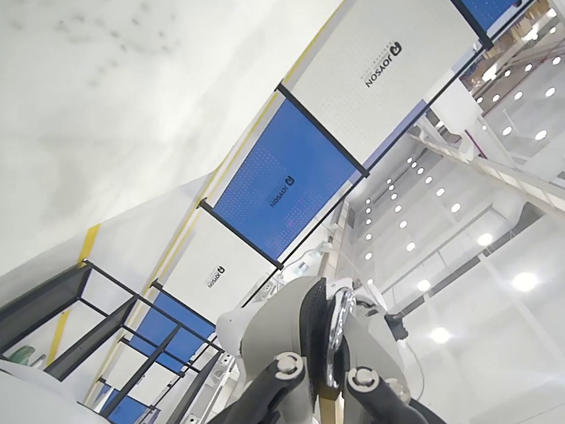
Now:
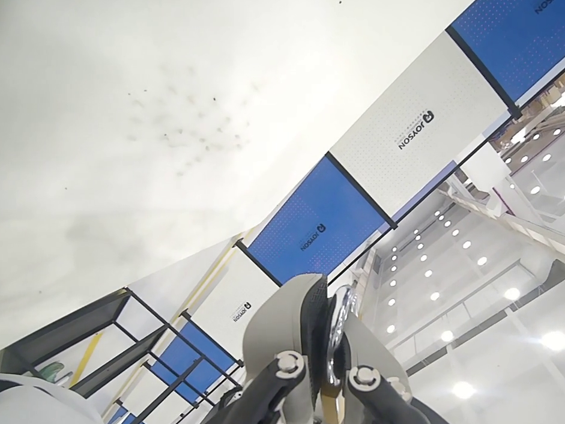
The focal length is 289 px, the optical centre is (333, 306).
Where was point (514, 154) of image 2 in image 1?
[486, 93]
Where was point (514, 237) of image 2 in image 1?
[486, 181]
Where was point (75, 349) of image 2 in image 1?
[43, 330]
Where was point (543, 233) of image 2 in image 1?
[515, 175]
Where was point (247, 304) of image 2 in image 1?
[220, 268]
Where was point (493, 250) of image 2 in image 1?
[466, 196]
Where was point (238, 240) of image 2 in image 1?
[202, 200]
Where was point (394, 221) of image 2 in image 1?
[366, 168]
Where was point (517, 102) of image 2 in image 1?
[488, 32]
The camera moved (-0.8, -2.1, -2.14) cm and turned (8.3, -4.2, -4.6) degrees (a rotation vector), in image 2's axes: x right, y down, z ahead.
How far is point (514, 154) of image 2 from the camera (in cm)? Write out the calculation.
In image 1: (486, 93)
Lens distortion: too large to triangulate
Depth ~ 1047.6 cm
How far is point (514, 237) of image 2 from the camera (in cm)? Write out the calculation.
In image 1: (486, 181)
Lens distortion: small
With the camera's turn undone = (486, 181) rotated by (-8.3, 4.2, 4.6) degrees = (514, 237)
Disparity in x = 514 - 514 = 0 px, too small to triangulate
Depth ~ 938.6 cm
